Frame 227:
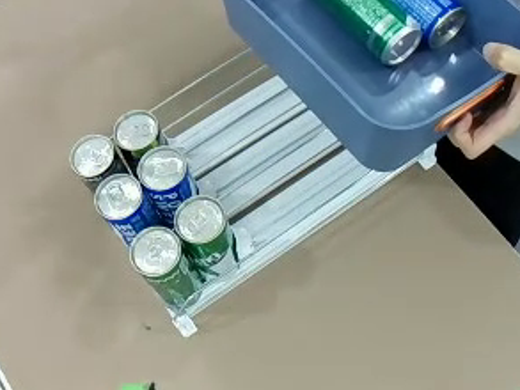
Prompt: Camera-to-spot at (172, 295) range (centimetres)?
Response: Approximately 68.0 cm.

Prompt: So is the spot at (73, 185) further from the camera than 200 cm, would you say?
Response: No

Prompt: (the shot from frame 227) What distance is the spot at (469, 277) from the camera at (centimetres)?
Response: Approximately 72.5 cm.

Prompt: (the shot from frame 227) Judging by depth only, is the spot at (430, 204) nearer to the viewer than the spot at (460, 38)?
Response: No

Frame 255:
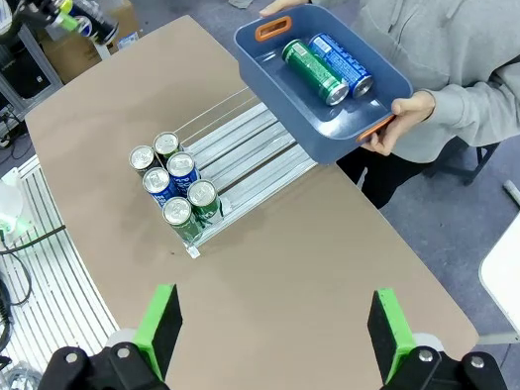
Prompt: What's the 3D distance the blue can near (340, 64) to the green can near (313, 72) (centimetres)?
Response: 5.1 cm or so.

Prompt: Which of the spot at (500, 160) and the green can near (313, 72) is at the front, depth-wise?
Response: The closer one is the green can near (313, 72).

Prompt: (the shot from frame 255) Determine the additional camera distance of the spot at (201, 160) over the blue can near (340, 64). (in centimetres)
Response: Something like 21.6 cm.

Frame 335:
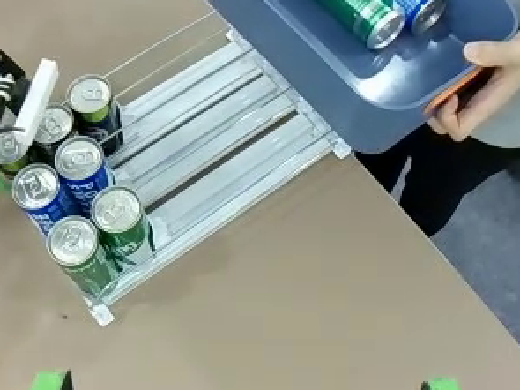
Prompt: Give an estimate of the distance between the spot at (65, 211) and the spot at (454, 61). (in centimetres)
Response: Best guess: 43.9 cm.

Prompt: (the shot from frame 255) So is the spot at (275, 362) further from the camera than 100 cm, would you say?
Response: No

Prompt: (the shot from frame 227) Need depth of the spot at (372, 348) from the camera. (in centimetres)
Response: 70.1 cm, roughly.

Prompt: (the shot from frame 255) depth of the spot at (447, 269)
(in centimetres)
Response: Somewhere near 159.1 cm.

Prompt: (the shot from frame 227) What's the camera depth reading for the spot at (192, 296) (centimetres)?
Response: It's 70.5 cm away.

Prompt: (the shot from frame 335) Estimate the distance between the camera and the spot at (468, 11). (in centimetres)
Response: That's 60.2 cm.

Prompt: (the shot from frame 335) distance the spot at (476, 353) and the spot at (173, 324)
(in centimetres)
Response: roughly 36.2 cm

